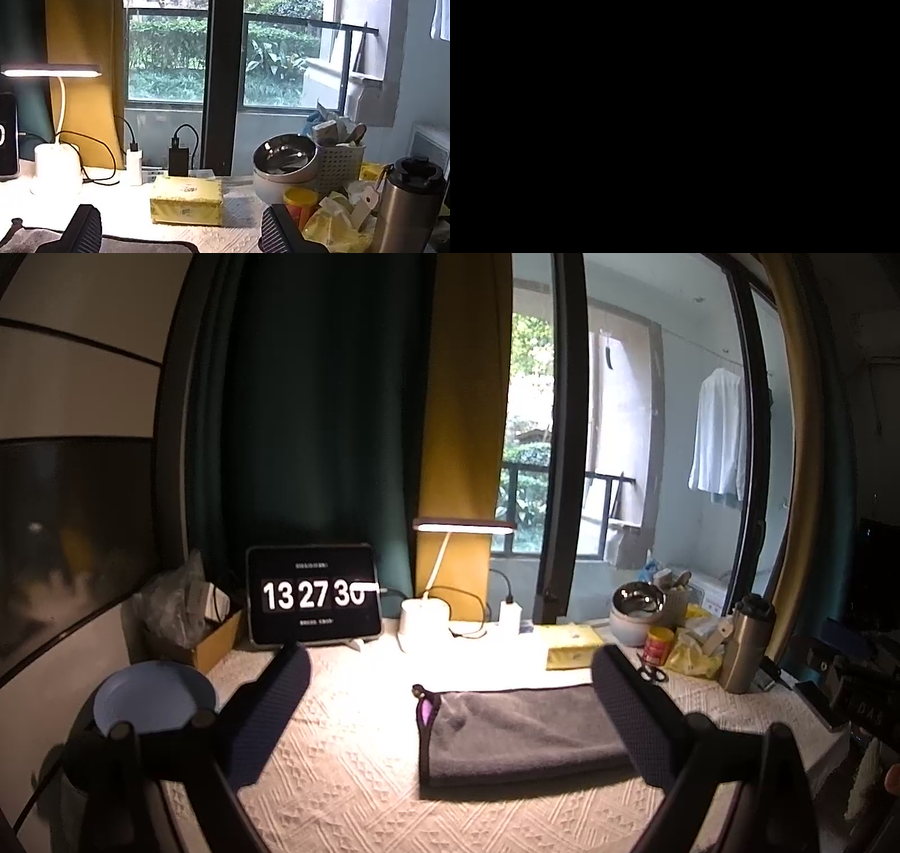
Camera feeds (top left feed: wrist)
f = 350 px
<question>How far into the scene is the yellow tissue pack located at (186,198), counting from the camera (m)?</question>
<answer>0.550 m, roughly.</answer>
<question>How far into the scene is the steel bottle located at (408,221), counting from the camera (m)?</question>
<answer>0.351 m, roughly.</answer>
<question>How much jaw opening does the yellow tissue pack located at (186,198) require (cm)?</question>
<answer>About 11.7 cm.</answer>
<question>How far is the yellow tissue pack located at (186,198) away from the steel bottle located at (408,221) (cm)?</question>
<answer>It's about 33.5 cm.</answer>
